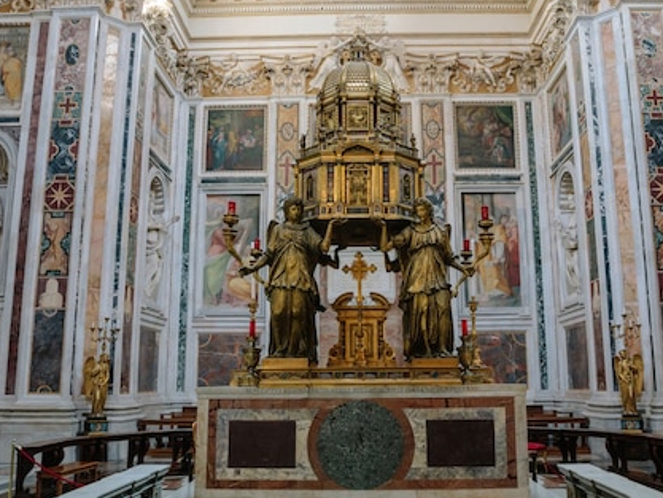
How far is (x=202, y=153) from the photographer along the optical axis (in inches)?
686

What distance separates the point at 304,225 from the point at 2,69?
901cm

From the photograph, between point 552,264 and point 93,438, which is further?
point 552,264

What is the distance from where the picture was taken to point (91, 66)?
13.3 meters

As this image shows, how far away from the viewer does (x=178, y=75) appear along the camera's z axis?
1716 cm

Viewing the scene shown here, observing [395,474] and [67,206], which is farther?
[67,206]

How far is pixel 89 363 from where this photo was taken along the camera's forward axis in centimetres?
1216

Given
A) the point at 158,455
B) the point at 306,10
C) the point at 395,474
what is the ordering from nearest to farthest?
the point at 395,474 → the point at 158,455 → the point at 306,10

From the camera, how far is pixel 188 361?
1632 cm

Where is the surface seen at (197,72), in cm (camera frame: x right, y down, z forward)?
(-330, -438, 1765)

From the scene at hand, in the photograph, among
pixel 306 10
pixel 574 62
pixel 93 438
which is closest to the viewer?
pixel 93 438

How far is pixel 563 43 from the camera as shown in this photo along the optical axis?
14.9 metres

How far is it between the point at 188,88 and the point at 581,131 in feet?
30.7

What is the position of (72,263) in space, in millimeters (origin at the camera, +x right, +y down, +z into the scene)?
(-4520, 249, 12506)

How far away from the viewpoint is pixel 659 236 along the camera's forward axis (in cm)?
1231

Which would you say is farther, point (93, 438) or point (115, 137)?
point (115, 137)

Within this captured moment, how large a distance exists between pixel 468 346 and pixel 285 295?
2033 millimetres

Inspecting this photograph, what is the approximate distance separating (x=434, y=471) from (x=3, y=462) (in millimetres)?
8174

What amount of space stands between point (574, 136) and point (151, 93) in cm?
875

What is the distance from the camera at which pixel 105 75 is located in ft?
44.1

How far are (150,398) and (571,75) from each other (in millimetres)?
10785

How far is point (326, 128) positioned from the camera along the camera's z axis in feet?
29.0

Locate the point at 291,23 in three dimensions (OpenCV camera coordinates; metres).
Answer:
(-0.99, -5.67, 17.82)
